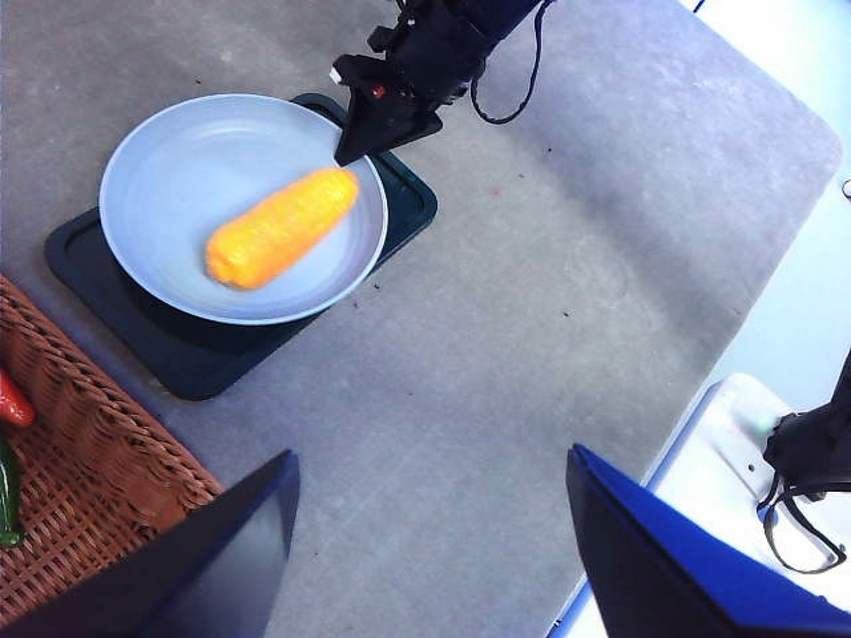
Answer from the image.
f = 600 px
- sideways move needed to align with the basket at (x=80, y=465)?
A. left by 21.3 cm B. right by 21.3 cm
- A
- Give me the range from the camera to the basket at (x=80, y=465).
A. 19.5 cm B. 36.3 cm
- B
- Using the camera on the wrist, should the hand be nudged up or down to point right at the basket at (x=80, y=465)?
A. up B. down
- B
